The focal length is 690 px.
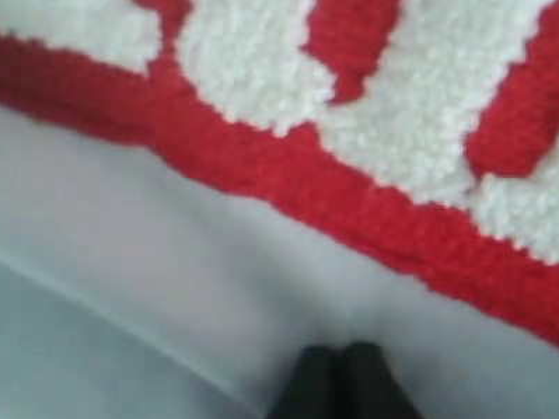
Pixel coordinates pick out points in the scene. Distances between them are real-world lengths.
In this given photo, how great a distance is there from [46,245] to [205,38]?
44 millimetres

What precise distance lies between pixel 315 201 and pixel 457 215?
2.2 cm

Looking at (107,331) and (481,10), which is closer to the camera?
(481,10)

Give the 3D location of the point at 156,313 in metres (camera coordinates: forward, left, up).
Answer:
(0.118, 0.021, -0.017)

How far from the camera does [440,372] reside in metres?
0.114

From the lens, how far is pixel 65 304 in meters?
0.120

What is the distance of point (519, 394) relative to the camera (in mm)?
112

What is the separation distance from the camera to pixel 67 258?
0.387 feet

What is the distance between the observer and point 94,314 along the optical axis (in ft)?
0.393

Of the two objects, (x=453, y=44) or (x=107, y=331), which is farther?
(x=107, y=331)

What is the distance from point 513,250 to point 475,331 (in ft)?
0.054

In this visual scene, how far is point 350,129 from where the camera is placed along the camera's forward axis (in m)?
0.103

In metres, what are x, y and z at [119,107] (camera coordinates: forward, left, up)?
(0.109, 0.024, 0.016)

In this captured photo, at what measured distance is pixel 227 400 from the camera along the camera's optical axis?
0.120 metres

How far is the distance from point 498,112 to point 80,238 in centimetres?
6.9

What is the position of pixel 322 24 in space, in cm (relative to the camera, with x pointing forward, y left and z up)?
(9.8, -0.6, 2.6)

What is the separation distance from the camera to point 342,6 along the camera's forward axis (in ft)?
0.315

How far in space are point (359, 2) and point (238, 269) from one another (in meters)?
0.047

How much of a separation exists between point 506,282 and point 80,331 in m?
0.071

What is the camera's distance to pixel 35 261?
4.67 inches
